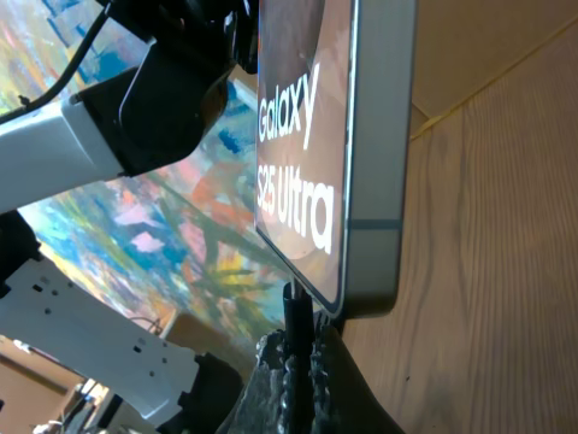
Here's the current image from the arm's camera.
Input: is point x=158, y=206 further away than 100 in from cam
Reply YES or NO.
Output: NO
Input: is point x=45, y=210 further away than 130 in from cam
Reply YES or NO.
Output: NO
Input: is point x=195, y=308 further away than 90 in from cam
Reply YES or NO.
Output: NO
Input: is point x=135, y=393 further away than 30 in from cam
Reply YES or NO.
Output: NO
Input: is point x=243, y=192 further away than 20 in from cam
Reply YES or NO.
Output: YES
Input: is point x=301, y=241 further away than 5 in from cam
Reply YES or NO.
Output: NO
